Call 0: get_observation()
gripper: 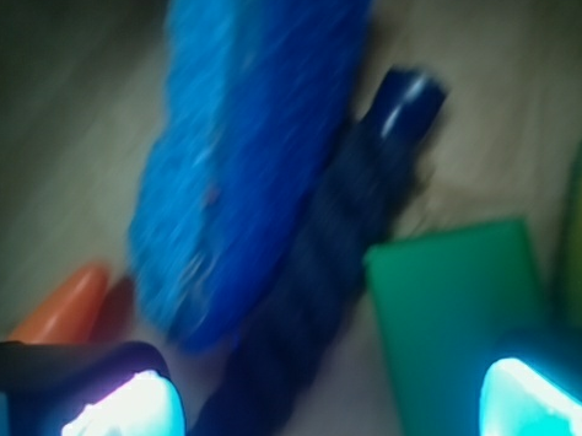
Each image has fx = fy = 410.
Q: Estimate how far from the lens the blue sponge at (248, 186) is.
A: 0.065 metres
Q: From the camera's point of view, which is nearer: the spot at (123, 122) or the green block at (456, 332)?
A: The green block at (456, 332)
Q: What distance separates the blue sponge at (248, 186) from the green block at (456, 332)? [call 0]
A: 0.044 metres
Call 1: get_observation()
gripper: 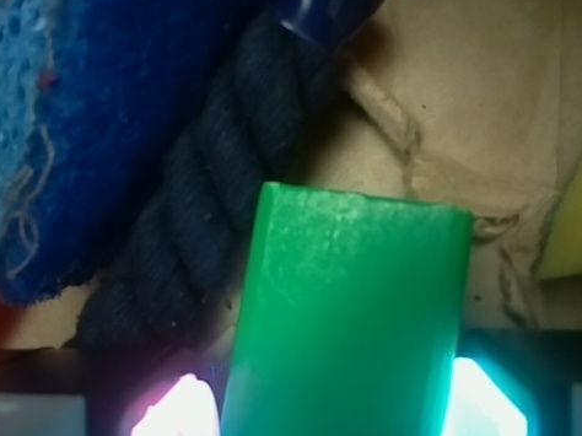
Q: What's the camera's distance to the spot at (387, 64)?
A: 0.063 metres
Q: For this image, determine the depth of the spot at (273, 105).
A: 0.059 metres
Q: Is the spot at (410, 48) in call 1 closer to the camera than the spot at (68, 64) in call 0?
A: Yes
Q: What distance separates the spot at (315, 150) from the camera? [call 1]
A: 0.064 metres
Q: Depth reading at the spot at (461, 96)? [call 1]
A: 0.060 metres
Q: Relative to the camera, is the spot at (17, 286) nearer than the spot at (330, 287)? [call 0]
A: No
